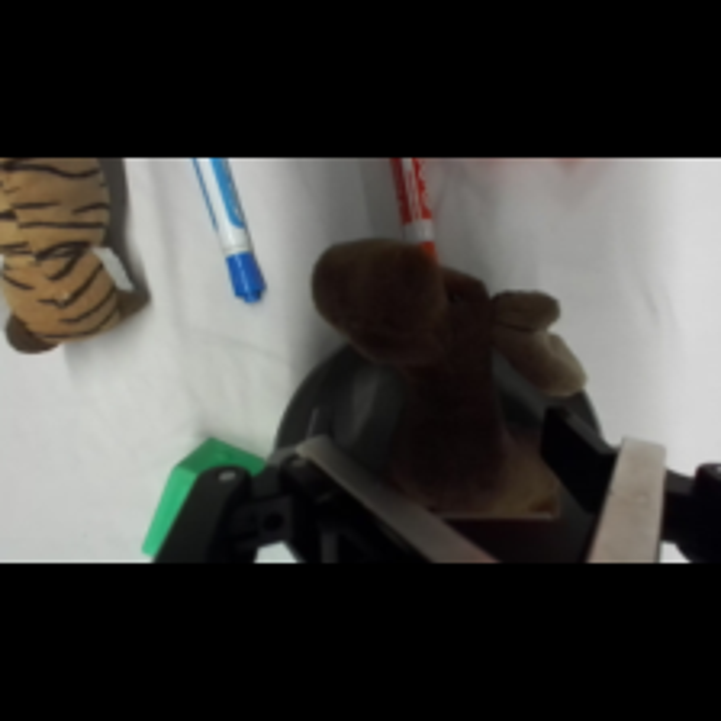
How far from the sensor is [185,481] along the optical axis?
0.214m

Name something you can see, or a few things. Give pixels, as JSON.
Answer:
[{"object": "grey bowl", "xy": [329, 423]}, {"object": "green block", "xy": [175, 497]}]

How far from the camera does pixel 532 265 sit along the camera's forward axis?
0.795 feet

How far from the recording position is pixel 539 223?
0.239m

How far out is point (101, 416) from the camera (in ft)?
0.855

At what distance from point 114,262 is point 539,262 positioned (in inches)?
9.89

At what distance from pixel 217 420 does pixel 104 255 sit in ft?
0.382

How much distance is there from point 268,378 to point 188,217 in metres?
0.112

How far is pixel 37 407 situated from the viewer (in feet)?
0.855

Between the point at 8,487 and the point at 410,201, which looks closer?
the point at 410,201

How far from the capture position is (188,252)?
0.246 meters

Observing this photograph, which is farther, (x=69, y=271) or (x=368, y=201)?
(x=368, y=201)

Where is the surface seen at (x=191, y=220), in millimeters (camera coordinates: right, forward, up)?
(-106, 243, 91)

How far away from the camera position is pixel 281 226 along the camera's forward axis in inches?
9.54

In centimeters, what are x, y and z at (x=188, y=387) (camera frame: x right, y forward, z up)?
(-11.5, 25.7, -1.5)

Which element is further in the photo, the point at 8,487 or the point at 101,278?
the point at 8,487

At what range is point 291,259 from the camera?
245 mm

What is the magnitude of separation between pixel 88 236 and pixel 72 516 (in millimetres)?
192
